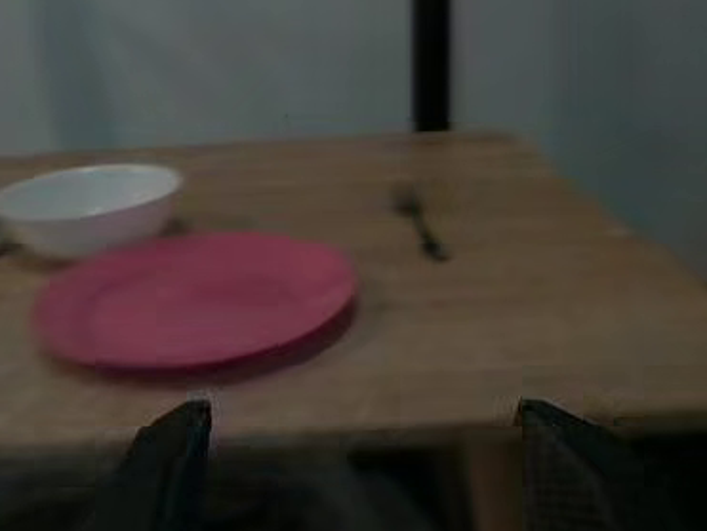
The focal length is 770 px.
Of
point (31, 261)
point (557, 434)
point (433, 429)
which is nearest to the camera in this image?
point (557, 434)

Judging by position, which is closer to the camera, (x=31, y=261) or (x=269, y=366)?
(x=269, y=366)

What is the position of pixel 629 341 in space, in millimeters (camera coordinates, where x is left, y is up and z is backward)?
(-150, -42, -438)

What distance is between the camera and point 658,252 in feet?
1.826

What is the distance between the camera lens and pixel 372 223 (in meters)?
0.626

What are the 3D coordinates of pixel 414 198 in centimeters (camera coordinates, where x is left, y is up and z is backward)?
(-5.1, 5.7, -68.2)

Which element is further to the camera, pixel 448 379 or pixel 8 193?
pixel 8 193

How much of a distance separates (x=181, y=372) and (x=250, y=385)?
3.9cm

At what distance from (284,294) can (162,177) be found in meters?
0.191

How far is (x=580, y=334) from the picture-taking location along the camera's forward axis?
448 millimetres

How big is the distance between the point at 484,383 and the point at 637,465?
0.310 meters

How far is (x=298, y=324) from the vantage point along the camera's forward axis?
1.422 feet

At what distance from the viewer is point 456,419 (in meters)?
0.368

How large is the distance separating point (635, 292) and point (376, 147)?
44.0 centimetres

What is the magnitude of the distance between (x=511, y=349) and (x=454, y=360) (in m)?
0.035

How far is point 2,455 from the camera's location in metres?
0.361

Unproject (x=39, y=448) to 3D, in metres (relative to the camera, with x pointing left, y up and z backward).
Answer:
(0.153, -0.089, -0.359)

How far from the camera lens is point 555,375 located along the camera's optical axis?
40.3 centimetres

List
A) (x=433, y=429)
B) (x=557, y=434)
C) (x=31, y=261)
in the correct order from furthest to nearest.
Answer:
(x=31, y=261), (x=433, y=429), (x=557, y=434)

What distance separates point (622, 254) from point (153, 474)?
20.33 inches

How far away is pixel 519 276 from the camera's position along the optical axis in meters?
0.524

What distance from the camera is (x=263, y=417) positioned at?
0.368 metres
